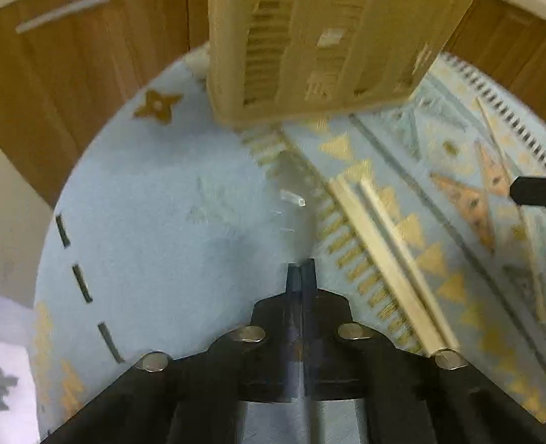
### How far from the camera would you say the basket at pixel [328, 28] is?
Estimated at 0.163 m.

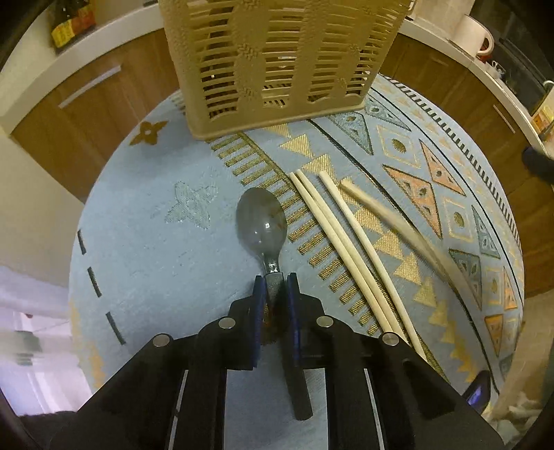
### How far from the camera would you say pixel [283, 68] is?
Estimated at 0.123 m.

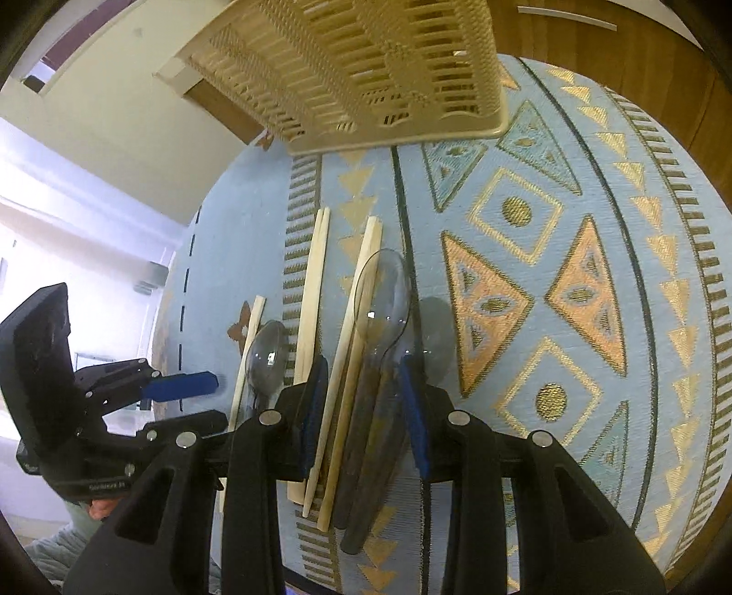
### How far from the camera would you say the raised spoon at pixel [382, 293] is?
Estimated at 0.162 m.

